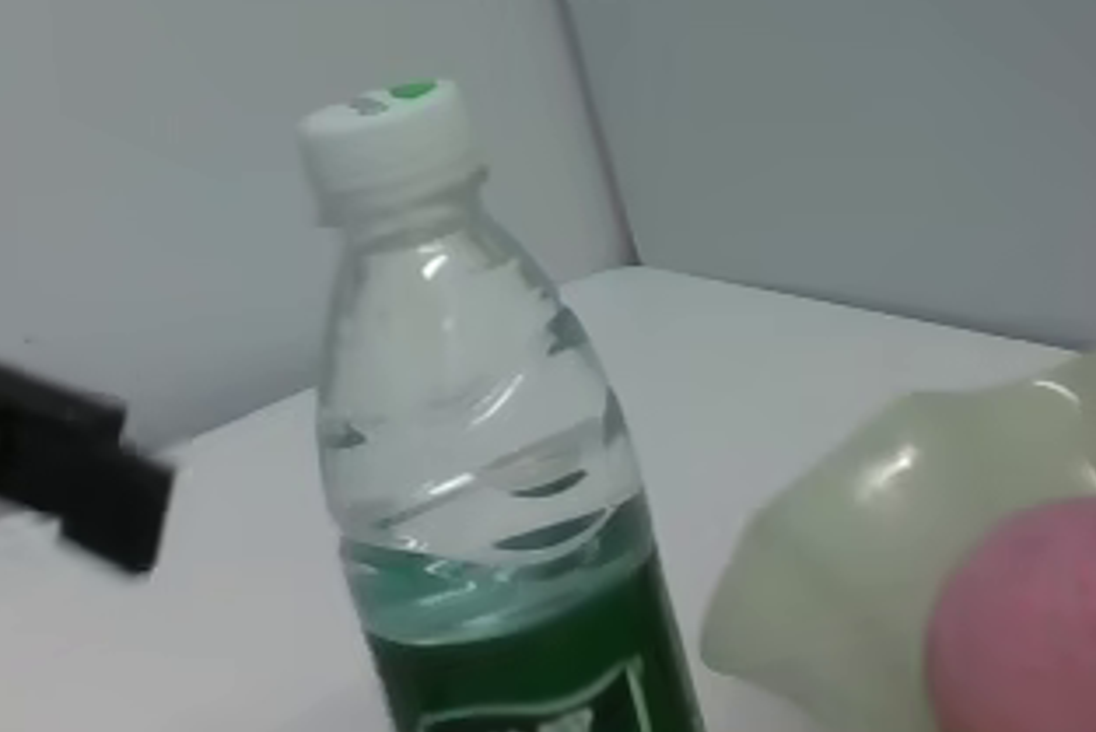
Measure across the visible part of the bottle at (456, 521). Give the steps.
Physical size: about 5.8 cm
Edge pixels: (342, 551), (637, 476)
Size in pixels = sqrt((637 - 342)^2 + (551 - 476)^2) = 304 px
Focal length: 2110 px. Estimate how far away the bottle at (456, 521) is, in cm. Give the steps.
Distance from the camera = focal length * physical size / size in pixels = 2110 * 5.8 / 304 = 40.3 cm
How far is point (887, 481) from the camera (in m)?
0.493
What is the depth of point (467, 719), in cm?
39.3
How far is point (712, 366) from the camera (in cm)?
75.5
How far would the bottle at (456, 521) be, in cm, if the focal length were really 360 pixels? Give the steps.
Distance from the camera = focal length * physical size / size in pixels = 360 * 5.8 / 304 = 6.9 cm
